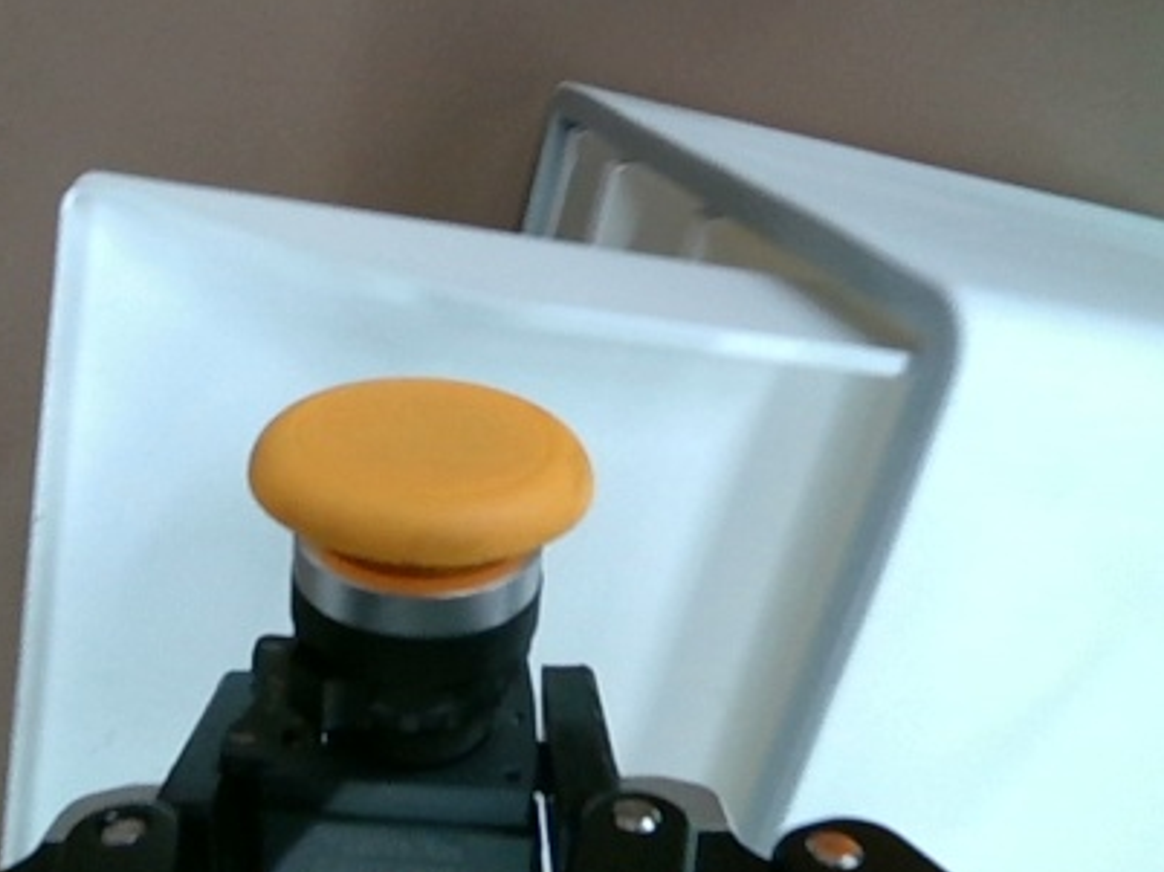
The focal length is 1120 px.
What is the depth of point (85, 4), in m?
0.421
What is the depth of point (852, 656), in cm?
23.2
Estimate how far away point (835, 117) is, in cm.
49.9
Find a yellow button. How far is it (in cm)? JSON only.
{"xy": [392, 473], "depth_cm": 12.3}
